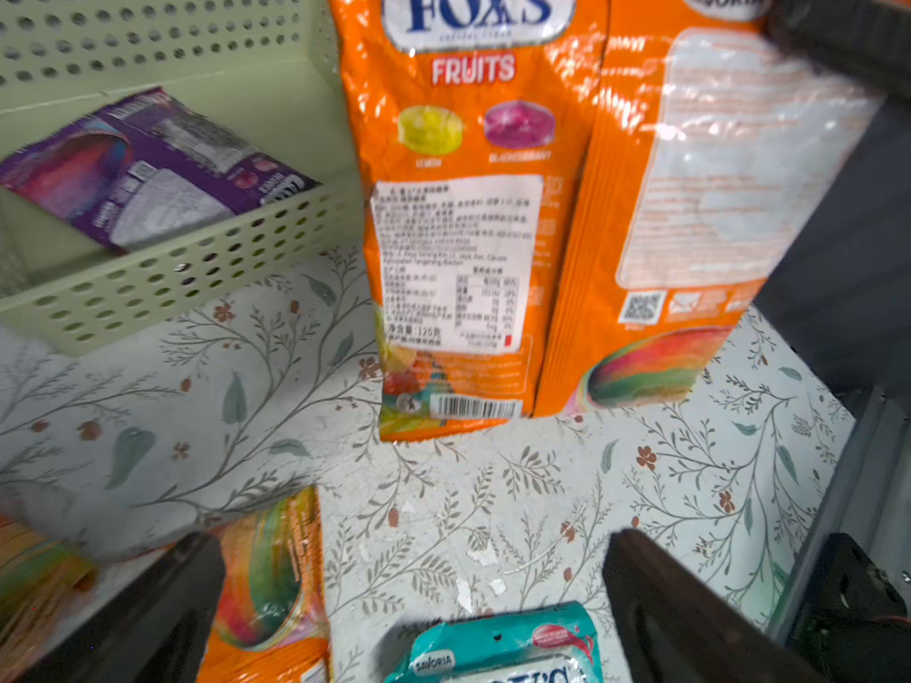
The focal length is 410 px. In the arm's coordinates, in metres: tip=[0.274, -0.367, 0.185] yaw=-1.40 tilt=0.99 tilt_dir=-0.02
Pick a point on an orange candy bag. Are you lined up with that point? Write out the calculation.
Orange candy bag: pixel (471, 42)
Going straight down, the gripper lands at: (329, 553)
Offset right in the image ≈ 0.001 m
Offset up in the image ≈ 0.101 m
Image right, in the arm's axes = (cos(yaw), sin(yaw)) = (cos(-1.40), sin(-1.40)) = (0.170, -0.985)
Image up, in the arm's axes = (-sin(yaw), cos(yaw)) = (0.985, 0.170)
Move = offset right × image right + offset up × image up = 0.001 × (0.170, -0.985) + 0.101 × (0.985, 0.170) = (0.100, 0.016) m
New position = tip + move = (0.274, -0.367) + (0.100, 0.016) = (0.374, -0.351) m
Length of the move = √(0.100² + 0.016²) = 0.101 m
Lined up (within 0.02 m)? 0.101 ≥ 0.02, so no
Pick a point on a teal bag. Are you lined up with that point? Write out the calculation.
Teal bag: pixel (539, 646)
Going straight down, the gripper lands at: (329, 553)
Offset right in the image ≈ 0.124 m
Offset up in the image ≈ -0.046 m
Image right, in the arm's axes = (cos(yaw), sin(yaw)) = (cos(-1.40), sin(-1.40)) = (0.170, -0.985)
Image up, in the arm's axes = (-sin(yaw), cos(yaw)) = (0.985, 0.170)
Move = offset right × image right + offset up × image up = 0.124 × (0.170, -0.985) + (-0.046) × (0.985, 0.170) = (-0.024, -0.130) m
New position = tip + move = (0.274, -0.367) + (-0.024, -0.130) = (0.250, -0.497) m
Length of the move = √((-0.024)² + (-0.130)²) = 0.132 m
Lined up (within 0.02 m)? 0.132 ≥ 0.02, so no
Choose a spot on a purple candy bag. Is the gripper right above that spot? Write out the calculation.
Purple candy bag: pixel (144, 173)
Going straight down, the gripper lands at: (329, 553)
Offset right in the image ≈ -0.142 m
Offset up in the image ≈ 0.202 m
Image right, in the arm's axes = (cos(yaw), sin(yaw)) = (cos(-1.40), sin(-1.40)) = (0.170, -0.985)
Image up, in the arm's axes = (-sin(yaw), cos(yaw)) = (0.985, 0.170)
Move = offset right × image right + offset up × image up = -0.142 × (0.170, -0.985) + 0.202 × (0.985, 0.170) = (0.175, 0.174) m
New position = tip + move = (0.274, -0.367) + (0.175, 0.174) = (0.449, -0.193) m
Length of the move = √(0.175² + 0.174²) = 0.247 m
Lined up (within 0.02 m)? 0.247 ≥ 0.02, so no
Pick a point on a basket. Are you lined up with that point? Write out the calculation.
Basket: pixel (3, 49)
Going straight down, the gripper lands at: (329, 553)
Offset right in the image ≈ -0.244 m
Offset up in the image ≈ 0.274 m
Image right, in the arm's axes = (cos(yaw), sin(yaw)) = (cos(-1.40), sin(-1.40)) = (0.170, -0.985)
Image up, in the arm's axes = (-sin(yaw), cos(yaw)) = (0.985, 0.170)
Move = offset right × image right + offset up × image up = -0.244 × (0.170, -0.985) + 0.274 × (0.985, 0.170) = (0.228, 0.287) m
New position = tip + move = (0.274, -0.367) + (0.228, 0.287) = (0.502, -0.080) m
Length of the move = √(0.228² + 0.287²) = 0.367 m
Lined up (within 0.02 m)? 0.367 ≥ 0.02, so no
